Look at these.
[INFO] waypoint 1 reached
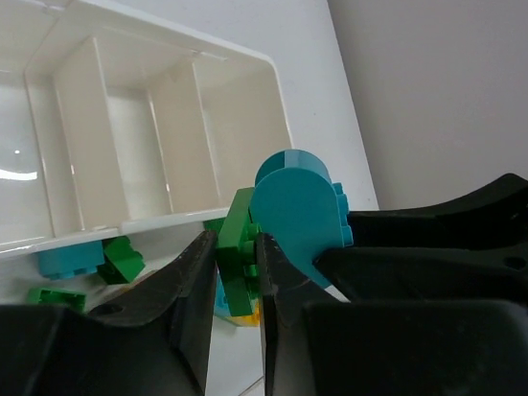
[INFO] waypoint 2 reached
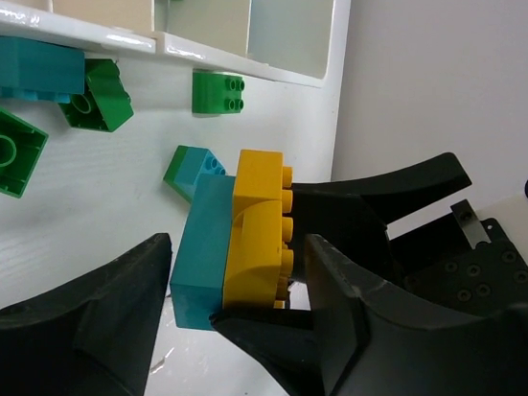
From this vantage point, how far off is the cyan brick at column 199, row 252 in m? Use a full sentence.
The photo places the cyan brick at column 199, row 252 at a depth of 0.143 m.
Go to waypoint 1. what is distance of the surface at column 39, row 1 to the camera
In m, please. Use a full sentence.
As far as I can tell, the surface at column 39, row 1 is 0.205 m from the camera.
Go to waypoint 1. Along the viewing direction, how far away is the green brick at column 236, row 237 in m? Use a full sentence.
The depth of the green brick at column 236, row 237 is 0.142 m.
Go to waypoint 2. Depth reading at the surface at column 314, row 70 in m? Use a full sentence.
Seen from the camera, the surface at column 314, row 70 lies at a depth of 0.296 m.
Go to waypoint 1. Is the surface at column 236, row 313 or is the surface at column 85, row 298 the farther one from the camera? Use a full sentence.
Between the surface at column 236, row 313 and the surface at column 85, row 298, the one lying at greater depth is the surface at column 85, row 298.
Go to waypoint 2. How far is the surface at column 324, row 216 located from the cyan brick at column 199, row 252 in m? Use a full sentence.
The 3D distance between the surface at column 324, row 216 and the cyan brick at column 199, row 252 comes to 0.079 m.
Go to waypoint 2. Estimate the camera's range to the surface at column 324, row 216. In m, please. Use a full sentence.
The camera sees the surface at column 324, row 216 at a depth of 0.197 m.
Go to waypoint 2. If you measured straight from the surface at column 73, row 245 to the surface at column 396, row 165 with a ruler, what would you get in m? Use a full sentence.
The distance from the surface at column 73, row 245 to the surface at column 396, row 165 is 0.640 m.
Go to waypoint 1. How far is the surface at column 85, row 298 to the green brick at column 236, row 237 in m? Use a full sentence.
distance from the surface at column 85, row 298 to the green brick at column 236, row 237 is roughly 0.163 m
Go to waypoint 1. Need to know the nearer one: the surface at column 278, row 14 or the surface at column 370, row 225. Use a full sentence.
Depth-wise, of the surface at column 278, row 14 and the surface at column 370, row 225, the nearer is the surface at column 370, row 225.
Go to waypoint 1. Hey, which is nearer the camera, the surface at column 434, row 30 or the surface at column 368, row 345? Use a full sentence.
From the camera's viewpoint, the closer of the surface at column 434, row 30 and the surface at column 368, row 345 is the surface at column 368, row 345.
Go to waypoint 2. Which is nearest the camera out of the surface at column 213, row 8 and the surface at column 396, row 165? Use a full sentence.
In the comparison between the surface at column 213, row 8 and the surface at column 396, row 165, the closer to the camera is the surface at column 213, row 8.
